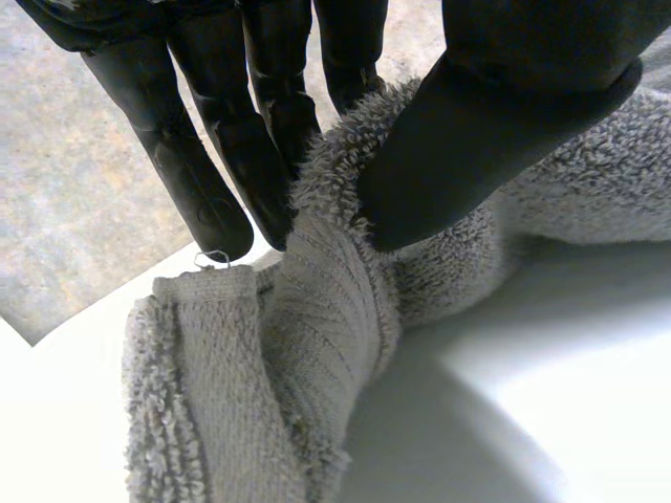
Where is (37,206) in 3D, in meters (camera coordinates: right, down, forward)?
(-0.444, -0.071, 0.605)

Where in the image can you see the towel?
(324, 326)

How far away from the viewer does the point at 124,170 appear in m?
0.633

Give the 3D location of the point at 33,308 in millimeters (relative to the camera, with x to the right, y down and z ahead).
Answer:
(-474, 84, 637)

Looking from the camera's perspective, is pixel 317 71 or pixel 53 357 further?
pixel 317 71

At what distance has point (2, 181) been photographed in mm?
583

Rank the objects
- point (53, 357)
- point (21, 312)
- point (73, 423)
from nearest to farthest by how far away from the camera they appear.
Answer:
point (73, 423) → point (53, 357) → point (21, 312)

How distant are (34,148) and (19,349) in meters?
0.294

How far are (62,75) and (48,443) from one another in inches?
19.95

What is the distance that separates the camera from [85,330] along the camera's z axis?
54.6 centimetres

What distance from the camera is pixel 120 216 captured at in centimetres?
64.7

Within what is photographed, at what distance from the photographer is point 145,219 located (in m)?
0.662

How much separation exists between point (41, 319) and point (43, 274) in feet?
0.243

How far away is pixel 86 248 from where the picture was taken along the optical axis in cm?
64.2

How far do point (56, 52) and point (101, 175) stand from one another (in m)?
0.173

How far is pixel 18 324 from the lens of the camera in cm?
62.7

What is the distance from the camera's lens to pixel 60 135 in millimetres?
593

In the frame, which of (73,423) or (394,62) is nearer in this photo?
(73,423)
